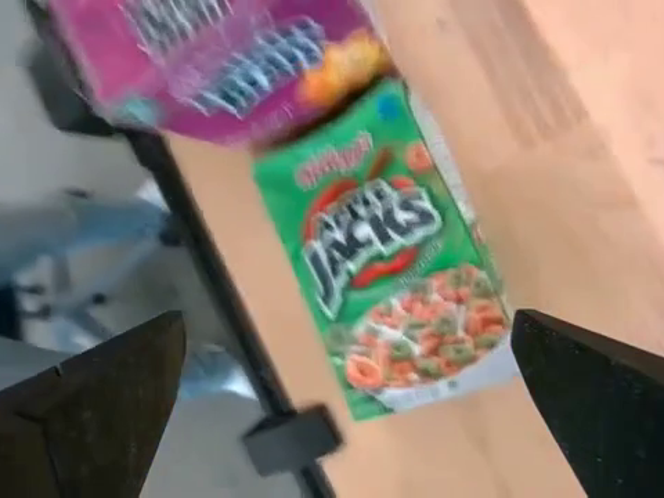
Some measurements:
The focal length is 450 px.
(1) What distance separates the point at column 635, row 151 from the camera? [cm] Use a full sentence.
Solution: The point at column 635, row 151 has a depth from the camera of 17.9 centimeters.
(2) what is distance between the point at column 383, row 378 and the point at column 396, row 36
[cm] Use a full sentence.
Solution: The distance separating the point at column 383, row 378 and the point at column 396, row 36 is roughly 14.9 centimeters.
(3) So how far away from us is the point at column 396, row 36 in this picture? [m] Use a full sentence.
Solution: The point at column 396, row 36 is at a depth of 0.204 meters.
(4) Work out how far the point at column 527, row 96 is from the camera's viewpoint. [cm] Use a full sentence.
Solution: From the lens, the point at column 527, row 96 is about 18.9 centimeters away.
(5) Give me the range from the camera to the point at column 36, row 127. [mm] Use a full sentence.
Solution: The point at column 36, row 127 lies at roughly 1346 millimeters from the camera.
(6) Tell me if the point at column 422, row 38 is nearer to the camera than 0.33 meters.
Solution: Yep.
